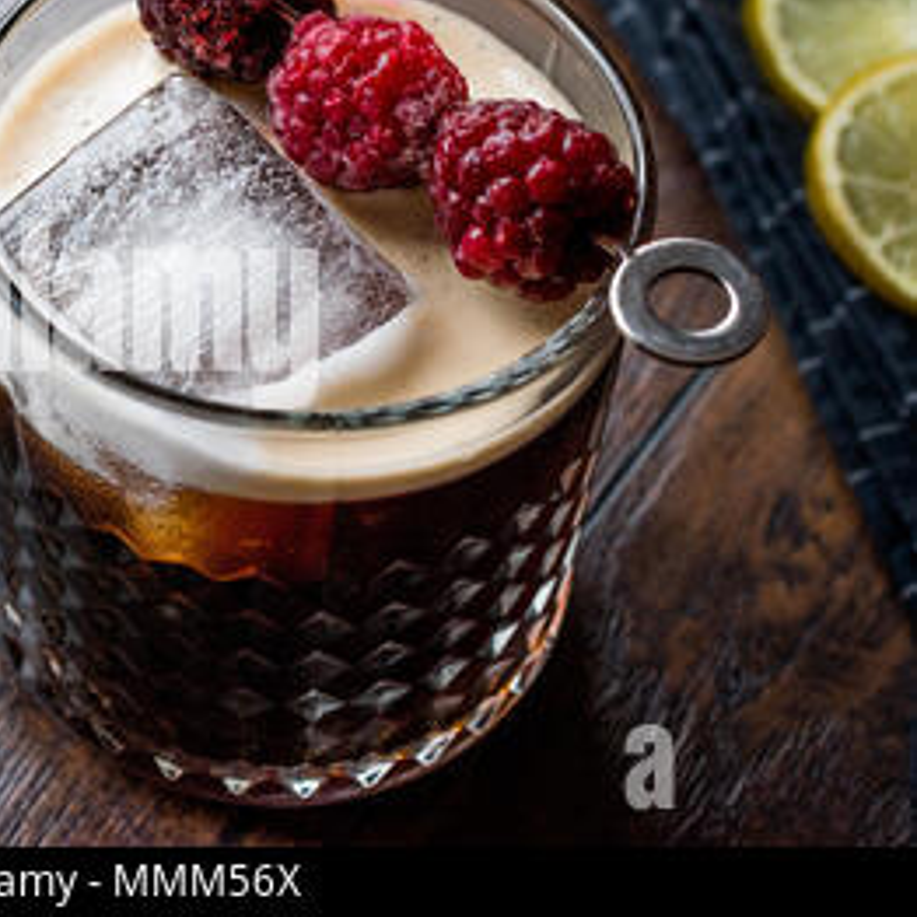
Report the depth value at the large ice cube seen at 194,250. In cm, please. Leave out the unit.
39.0
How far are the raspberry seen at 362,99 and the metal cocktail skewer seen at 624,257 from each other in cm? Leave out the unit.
3.8
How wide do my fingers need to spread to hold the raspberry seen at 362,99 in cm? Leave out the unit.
2.1
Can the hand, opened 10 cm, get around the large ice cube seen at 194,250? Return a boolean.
true
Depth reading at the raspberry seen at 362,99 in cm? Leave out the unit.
39.0
